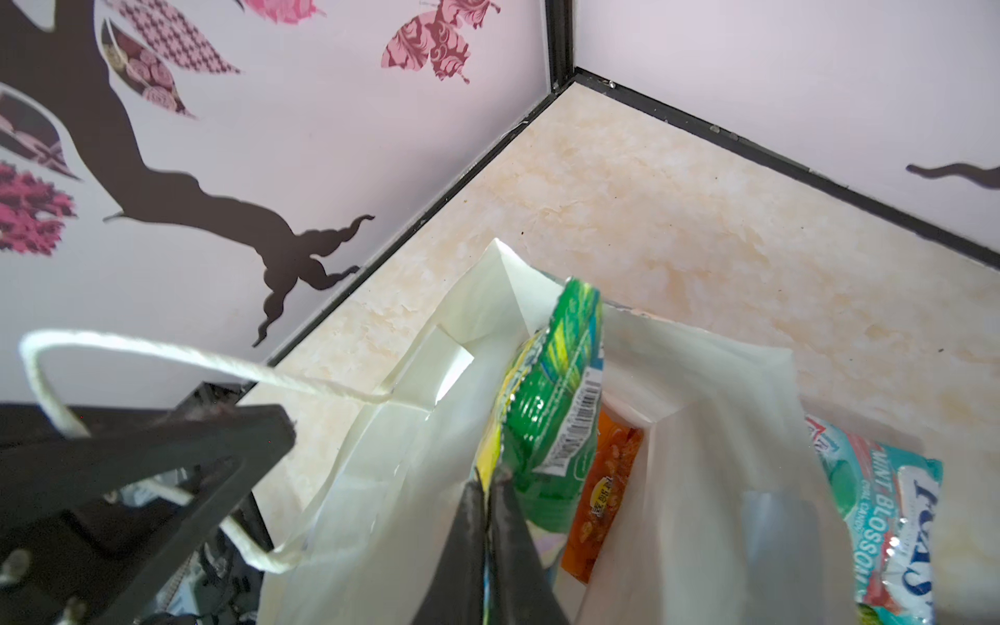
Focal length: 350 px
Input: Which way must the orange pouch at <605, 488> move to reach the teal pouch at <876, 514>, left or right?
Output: right
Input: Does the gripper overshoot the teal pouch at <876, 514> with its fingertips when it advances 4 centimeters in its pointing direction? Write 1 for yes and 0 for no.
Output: 0
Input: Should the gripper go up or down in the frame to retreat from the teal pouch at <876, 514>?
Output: up
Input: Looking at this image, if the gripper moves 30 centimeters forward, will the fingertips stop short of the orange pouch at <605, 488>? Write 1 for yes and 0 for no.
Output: 0
